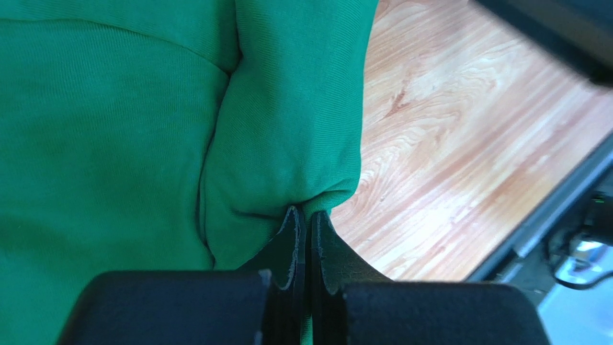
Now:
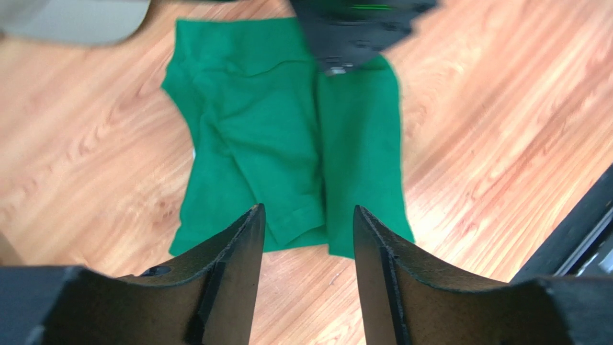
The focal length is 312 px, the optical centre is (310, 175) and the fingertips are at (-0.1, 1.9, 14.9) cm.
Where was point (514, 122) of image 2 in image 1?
[503, 159]
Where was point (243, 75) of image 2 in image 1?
out of view
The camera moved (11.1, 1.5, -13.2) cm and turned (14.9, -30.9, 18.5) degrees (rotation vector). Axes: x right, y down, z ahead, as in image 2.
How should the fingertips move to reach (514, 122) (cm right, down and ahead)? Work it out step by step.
Same point in image 1: (503, 159)
Lens distortion: small
Without the rotation = (503, 159) rotated by (-14.9, 30.9, -18.5) degrees = (882, 110)
Shift in x = 882 - 514 = 368 px
Pixels from centre = 882 - 310 = 572 px
Depth = (focal length * move right - pixels from centre * move ahead) / shift = (312 * 11.1 - 572 * (-13.2)) / 368 = (3463.2 - (-7550.4)) / 368 = 11013.6 / 368 = 29.9 cm
Right of the camera ≈ 19.8 cm
Down from the camera ≈ -5.1 cm
Offset = (right, down, depth) - fingertips = (19.8, -5.1, 29.9) - (-0.1, 1.9, 14.9) = (19.9, -7.0, 15.0) cm
Would the fingertips close on that exact spot? no
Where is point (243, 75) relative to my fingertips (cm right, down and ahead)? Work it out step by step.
Same point in image 1: out of view, so can't triangulate
Depth by eye ≈ 29.3 cm
Right of the camera = (x - centre x) * depth / focal length = (243 - 310) * 29.3 / 312 = -6.3 cm
Down from the camera = (y - centre y) * depth / focal length = (75 - 175) * 29.3 / 312 = -9.4 cm
Offset = (right, down, depth) - fingertips = (-6.3, -9.4, 29.3) - (-0.1, 1.9, 14.9) = (-6.2, -11.3, 14.4) cm
Would the fingertips close on that exact spot? no
